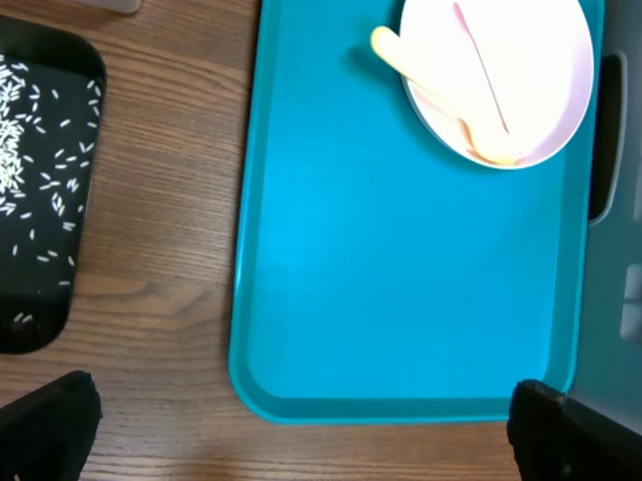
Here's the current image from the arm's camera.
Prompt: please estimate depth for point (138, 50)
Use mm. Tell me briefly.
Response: Its depth is about 290 mm.

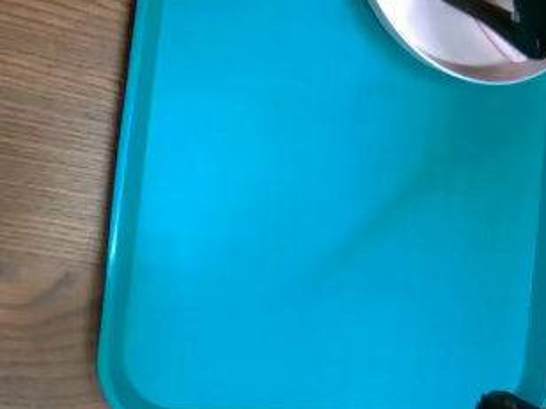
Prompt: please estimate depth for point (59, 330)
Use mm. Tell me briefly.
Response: Its depth is about 293 mm.

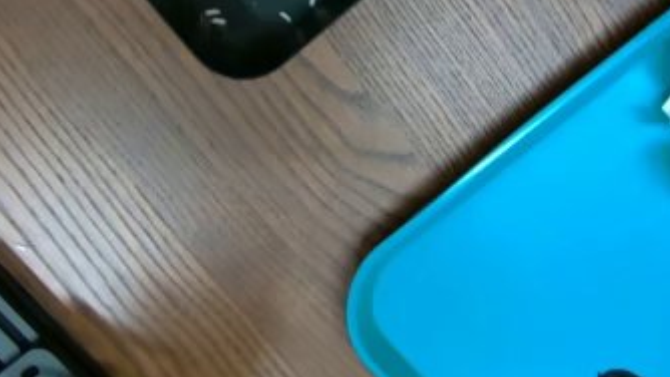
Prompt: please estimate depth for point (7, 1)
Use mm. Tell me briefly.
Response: Its depth is about 292 mm.

